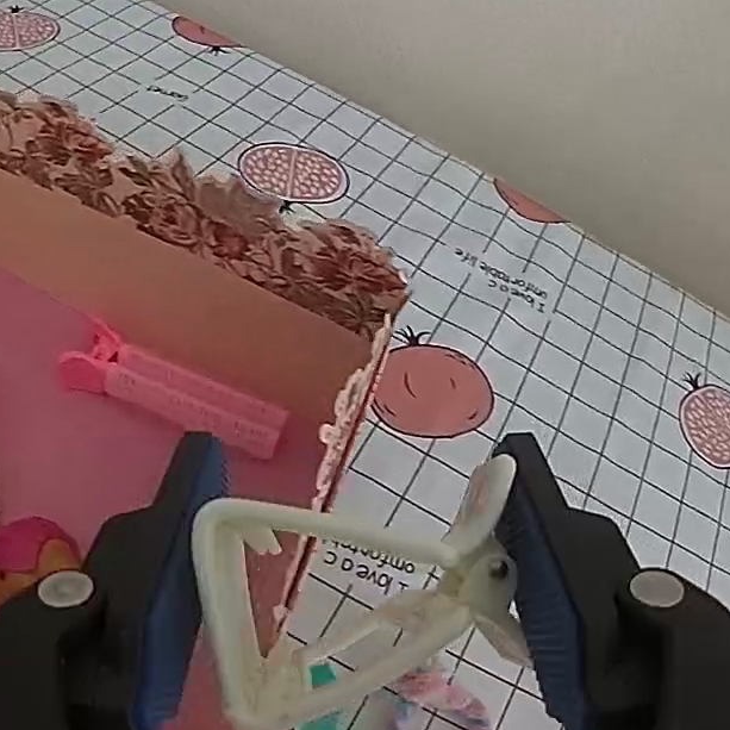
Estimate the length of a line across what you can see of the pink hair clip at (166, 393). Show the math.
True span ≈ 10.0 cm
Edges: (74, 350), (278, 446)
Span in pixels = sqrt((278 - 74)^2 + (446 - 350)^2) = 225 px
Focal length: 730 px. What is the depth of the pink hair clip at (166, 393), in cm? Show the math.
Depth = focal length * true span / span in pixels = 730 * 10.0 / 225 = 32.4 cm
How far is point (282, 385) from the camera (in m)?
0.326
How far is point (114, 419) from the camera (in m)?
0.317
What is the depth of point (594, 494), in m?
0.365
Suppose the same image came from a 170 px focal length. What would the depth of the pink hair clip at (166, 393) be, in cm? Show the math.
Depth = focal length * true span / span in pixels = 170 * 10.0 / 225 = 7.6 cm
